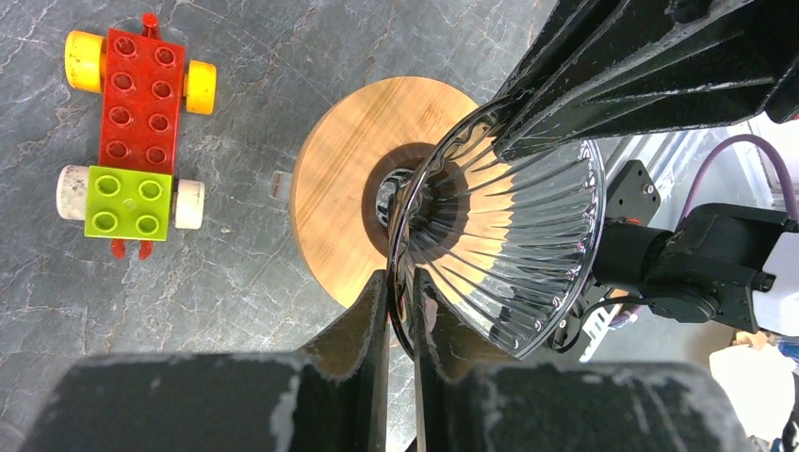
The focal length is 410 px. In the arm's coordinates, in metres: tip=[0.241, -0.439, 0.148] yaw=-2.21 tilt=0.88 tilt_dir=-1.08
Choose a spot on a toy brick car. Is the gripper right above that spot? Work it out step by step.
Toy brick car: at (123, 195)
Where the gripper would land: (356, 257)
Error right in the picture ~ -0.094 m
Error up in the picture ~ 0.030 m
Picture right, in the arm's axes = (cos(yaw), sin(yaw)) = (cos(-2.21), sin(-2.21)) = (-0.597, -0.803)
Picture up, in the arm's axes = (-sin(yaw), cos(yaw)) = (0.803, -0.597)
Move = error right * picture right + error up * picture up = -0.094 * (-0.597, -0.803) + 0.030 * (0.803, -0.597) = (0.080, 0.058) m
Target = tip + move = (0.241, -0.439) + (0.080, 0.058) = (0.321, -0.381) m
Length of the move = sqrt(0.080**2 + 0.058**2) = 0.099 m
Lined up (within 0.02 m)? 0.099 >= 0.02, so no
